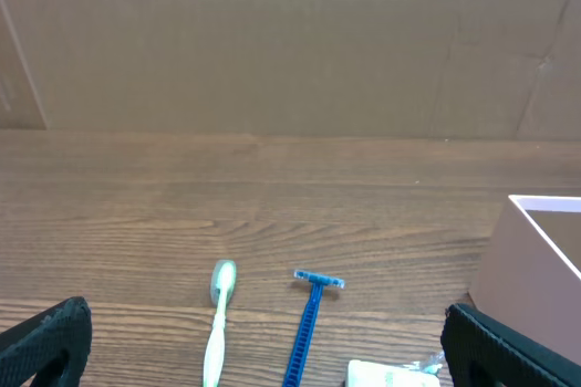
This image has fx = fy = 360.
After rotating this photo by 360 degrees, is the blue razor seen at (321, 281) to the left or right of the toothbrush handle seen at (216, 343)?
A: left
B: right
B
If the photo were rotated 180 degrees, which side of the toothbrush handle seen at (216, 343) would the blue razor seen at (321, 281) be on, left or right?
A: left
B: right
A
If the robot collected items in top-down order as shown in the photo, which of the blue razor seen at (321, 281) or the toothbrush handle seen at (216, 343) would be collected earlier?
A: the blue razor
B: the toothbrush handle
A
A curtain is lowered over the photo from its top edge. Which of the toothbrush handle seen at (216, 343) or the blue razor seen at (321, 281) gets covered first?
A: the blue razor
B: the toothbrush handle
A
